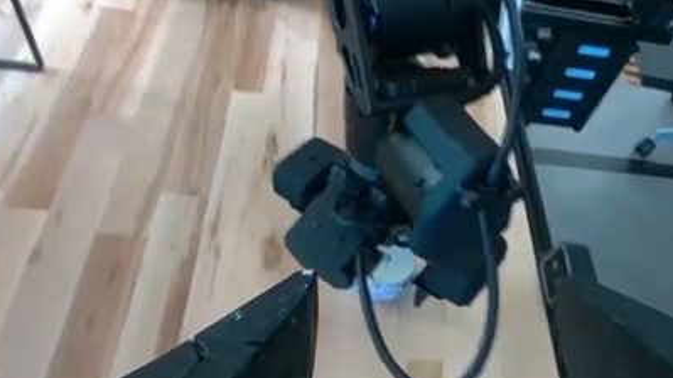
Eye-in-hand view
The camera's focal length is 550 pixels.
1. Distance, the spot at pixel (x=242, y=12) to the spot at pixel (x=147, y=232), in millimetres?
337 millimetres
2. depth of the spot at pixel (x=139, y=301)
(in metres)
0.462 metres
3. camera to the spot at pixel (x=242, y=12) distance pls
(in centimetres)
71.1 centimetres
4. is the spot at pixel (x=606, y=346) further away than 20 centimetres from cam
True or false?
false
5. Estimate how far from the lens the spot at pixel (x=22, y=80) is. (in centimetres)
59.8 centimetres
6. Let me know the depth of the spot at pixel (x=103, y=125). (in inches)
22.5 inches
